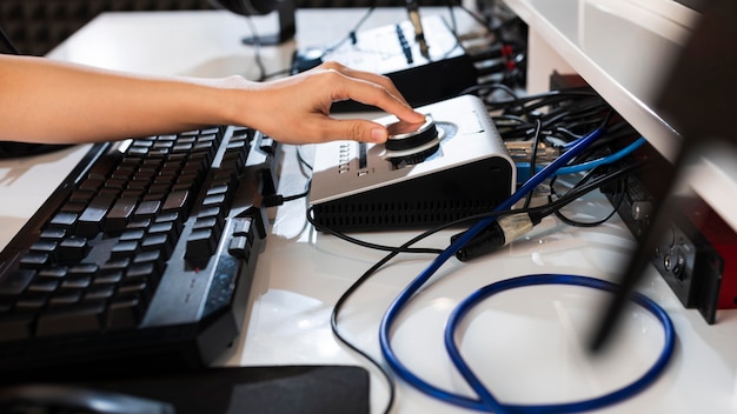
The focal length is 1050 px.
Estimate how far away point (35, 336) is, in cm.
71.4
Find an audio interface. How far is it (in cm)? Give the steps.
Position in the image: (413, 171)
Endpoints: (310, 199), (505, 147)
Apparent size = sqrt((505 - 310)^2 + (199 - 147)^2) = 202 px
Physical size ≈ 16.7 cm
Depth = focal length * physical size / apparent size = 1050 * 16.7 / 202 = 86.8 cm
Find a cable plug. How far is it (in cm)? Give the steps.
Position in the image: (495, 235)
Endpoints: (456, 255), (532, 219)
Apparent size = sqrt((532 - 456)^2 + (255 - 219)^2) = 84 px
Physical size ≈ 6.7 cm
Depth = focal length * physical size / apparent size = 1050 * 6.7 / 84 = 83.8 cm
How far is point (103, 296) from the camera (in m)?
0.728
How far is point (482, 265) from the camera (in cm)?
82.8
